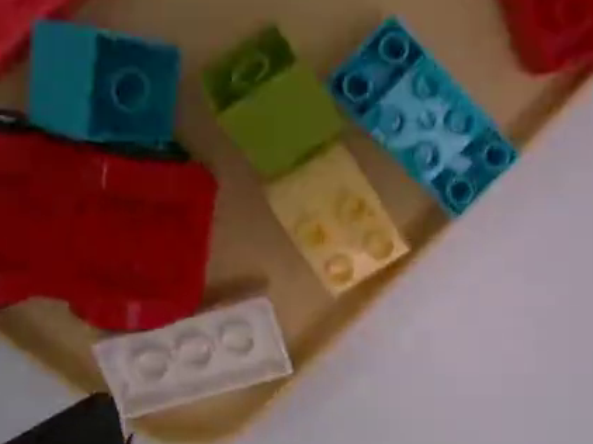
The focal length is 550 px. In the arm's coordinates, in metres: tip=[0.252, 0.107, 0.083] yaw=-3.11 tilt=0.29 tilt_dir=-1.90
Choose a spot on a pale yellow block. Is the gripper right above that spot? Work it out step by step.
Pale yellow block: at (336, 218)
Going straight down, the gripper lands at: (350, 270)
Offset right in the image ≈ -0.004 m
Offset up in the image ≈ 0.019 m
Image right, in the arm's axes = (cos(yaw), sin(yaw)) = (cos(-3.11), sin(-3.11)) = (-1.000, -0.032)
Image up, in the arm's axes = (-sin(yaw), cos(yaw)) = (0.032, -1.000)
Move = offset right × image right + offset up × image up = -0.004 × (-1.000, -0.032) + 0.019 × (0.032, -1.000) = (0.005, -0.019) m
Goal = tip + move = (0.252, 0.107) + (0.005, -0.019) = (0.257, 0.088) m
Length of the move = √(0.005² + (-0.019)²) = 0.01965 m
Lined up (within 0.02 m)? 0.01965 < 0.02, so yes
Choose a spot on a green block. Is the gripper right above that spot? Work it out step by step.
Green block: at (276, 111)
Going straight down, the gripper lands at: (350, 270)
Offset right in the image ≈ -0.022 m
Offset up in the image ≈ 0.054 m
Image right, in the arm's axes = (cos(yaw), sin(yaw)) = (cos(-3.11), sin(-3.11)) = (-1.000, -0.032)
Image up, in the arm's axes = (-sin(yaw), cos(yaw)) = (0.032, -1.000)
Move = offset right × image right + offset up × image up = -0.022 × (-1.000, -0.032) + 0.054 × (0.032, -1.000) = (0.024, -0.053) m
Goal = tip + move = (0.252, 0.107) + (0.024, -0.053) = (0.276, 0.054) m
Length of the move = √(0.024² + (-0.053)²) = 0.058 m
Lined up (within 0.02 m)? 0.058 ≥ 0.02, so no
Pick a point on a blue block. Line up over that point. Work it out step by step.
Blue block: at (423, 117)
Going straight down, the gripper lands at: (350, 270)
Offset right in the image ≈ 0.025 m
Offset up in the image ≈ 0.052 m
Image right, in the arm's axes = (cos(yaw), sin(yaw)) = (cos(-3.11), sin(-3.11)) = (-1.000, -0.032)
Image up, in the arm's axes = (-sin(yaw), cos(yaw)) = (0.032, -1.000)
Move = offset right × image right + offset up × image up = 0.025 × (-1.000, -0.032) + 0.052 × (0.032, -1.000) = (-0.023, -0.053) m
Goal = tip + move = (0.252, 0.107) + (-0.023, -0.053) = (0.229, 0.054) m
Length of the move = √((-0.023)² + (-0.053)²) = 0.058 m
Lined up already (within 0.02 m)? 0.058 ≥ 0.02, so no
